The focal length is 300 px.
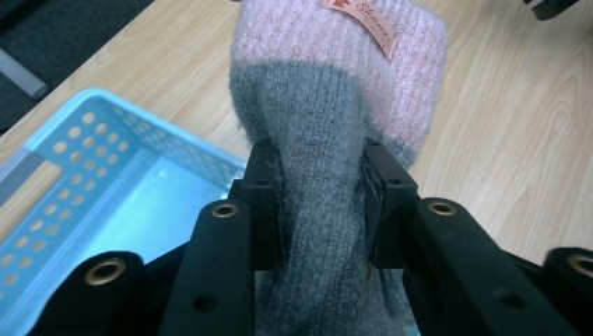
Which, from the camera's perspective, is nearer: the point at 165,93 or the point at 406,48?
the point at 406,48

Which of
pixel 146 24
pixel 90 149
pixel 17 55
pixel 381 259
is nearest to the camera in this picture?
pixel 381 259

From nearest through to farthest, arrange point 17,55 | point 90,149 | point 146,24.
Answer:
1. point 90,149
2. point 146,24
3. point 17,55

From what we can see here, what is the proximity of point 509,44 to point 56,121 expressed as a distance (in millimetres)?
457

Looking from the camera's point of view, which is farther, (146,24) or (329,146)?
(146,24)

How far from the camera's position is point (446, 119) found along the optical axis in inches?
12.24

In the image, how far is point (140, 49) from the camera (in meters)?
0.36

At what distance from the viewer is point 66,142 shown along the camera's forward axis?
23.6 centimetres

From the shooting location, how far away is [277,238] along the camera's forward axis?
0.281 feet

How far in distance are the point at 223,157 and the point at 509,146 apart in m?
0.28

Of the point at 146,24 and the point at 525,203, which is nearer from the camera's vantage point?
the point at 525,203

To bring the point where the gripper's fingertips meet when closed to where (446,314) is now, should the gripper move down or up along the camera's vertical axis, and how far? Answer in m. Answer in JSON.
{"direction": "down", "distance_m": 0.020}

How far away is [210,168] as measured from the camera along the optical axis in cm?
24.5

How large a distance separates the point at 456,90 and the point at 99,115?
0.34 meters

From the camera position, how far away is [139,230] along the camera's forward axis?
0.907 feet

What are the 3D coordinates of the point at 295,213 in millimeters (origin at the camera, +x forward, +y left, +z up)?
(89, 0, -13)

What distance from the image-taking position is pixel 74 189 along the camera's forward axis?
261 millimetres

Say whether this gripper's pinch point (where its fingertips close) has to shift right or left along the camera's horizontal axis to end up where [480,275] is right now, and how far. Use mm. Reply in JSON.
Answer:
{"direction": "right", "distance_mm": 24}

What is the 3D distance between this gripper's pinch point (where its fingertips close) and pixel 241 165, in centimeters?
10.2

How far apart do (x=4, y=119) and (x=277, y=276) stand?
1584 mm

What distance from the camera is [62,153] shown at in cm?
23.7

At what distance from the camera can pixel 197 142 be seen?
0.21 metres

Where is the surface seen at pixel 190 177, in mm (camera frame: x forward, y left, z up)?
(293, 102, -9)

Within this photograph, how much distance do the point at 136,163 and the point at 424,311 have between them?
0.988 feet

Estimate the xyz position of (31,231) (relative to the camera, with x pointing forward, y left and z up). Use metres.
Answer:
(0.244, 0.215, -0.051)

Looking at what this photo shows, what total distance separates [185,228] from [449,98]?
297mm

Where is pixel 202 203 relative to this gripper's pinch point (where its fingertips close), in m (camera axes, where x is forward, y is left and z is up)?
(0.169, 0.098, -0.026)
